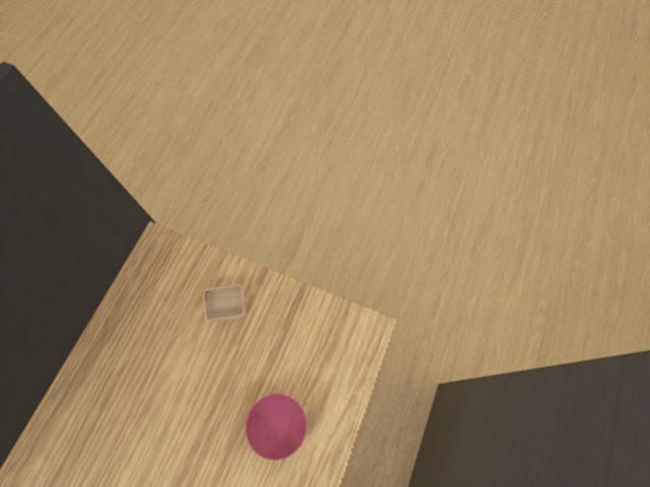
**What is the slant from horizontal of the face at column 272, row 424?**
approx. 0°

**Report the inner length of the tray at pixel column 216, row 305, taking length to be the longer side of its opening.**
approx. 3 inches

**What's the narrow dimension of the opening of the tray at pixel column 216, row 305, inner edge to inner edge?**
approx. 3 inches

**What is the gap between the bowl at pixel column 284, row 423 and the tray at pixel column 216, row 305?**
approx. 8 inches

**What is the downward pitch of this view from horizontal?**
approx. 69°

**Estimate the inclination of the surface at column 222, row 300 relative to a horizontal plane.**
approx. 0°

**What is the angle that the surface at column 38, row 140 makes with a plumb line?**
approx. 0°

